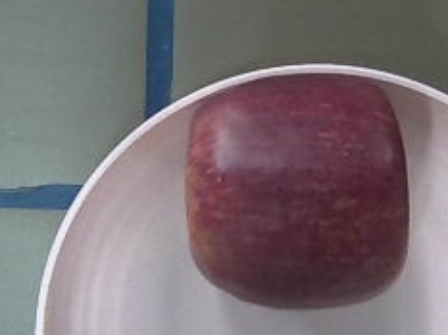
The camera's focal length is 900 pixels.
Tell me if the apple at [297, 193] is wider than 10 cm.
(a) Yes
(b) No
b
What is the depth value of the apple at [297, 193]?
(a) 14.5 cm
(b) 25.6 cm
b
